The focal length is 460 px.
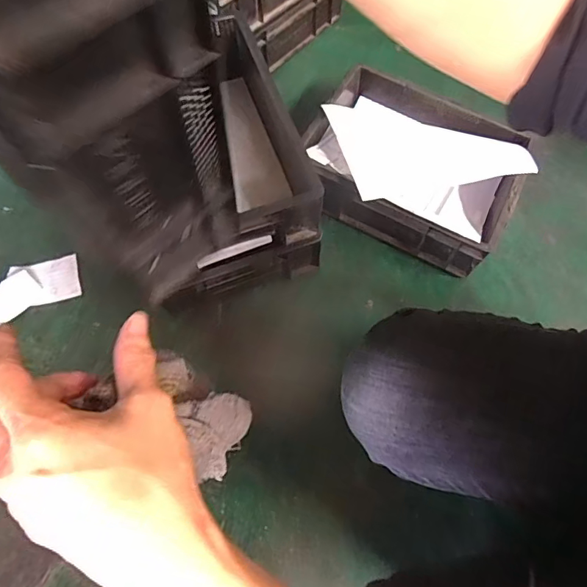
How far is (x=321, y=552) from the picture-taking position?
1.994 feet

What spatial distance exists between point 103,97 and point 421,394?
0.272 meters

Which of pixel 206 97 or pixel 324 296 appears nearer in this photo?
pixel 206 97

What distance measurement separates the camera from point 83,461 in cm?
20.6

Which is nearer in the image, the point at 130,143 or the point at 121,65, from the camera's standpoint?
the point at 121,65

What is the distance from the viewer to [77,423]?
0.217 meters

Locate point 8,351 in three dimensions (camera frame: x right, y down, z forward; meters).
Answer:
(-0.136, 0.026, 0.241)

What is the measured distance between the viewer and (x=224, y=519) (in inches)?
24.60

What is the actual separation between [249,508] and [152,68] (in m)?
0.558

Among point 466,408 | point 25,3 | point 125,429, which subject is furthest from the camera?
point 466,408

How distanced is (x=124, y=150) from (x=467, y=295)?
0.609 m

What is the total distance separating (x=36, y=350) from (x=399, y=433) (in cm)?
60.8

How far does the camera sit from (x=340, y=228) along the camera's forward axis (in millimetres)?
760

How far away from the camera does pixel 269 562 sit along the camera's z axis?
598mm

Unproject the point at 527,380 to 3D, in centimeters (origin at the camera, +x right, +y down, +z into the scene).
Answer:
(18.9, 6.9, 35.6)

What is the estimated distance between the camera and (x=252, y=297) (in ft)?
2.438

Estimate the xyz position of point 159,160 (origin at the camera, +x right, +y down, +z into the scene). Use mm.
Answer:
(-84, -86, 296)

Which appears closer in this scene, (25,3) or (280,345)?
(25,3)

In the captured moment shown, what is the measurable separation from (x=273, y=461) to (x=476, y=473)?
366 mm

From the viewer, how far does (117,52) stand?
0.727ft

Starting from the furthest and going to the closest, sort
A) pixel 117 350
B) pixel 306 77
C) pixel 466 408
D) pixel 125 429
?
pixel 306 77 → pixel 466 408 → pixel 117 350 → pixel 125 429

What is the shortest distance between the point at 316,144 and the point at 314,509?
53.5 cm

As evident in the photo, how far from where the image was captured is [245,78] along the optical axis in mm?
739
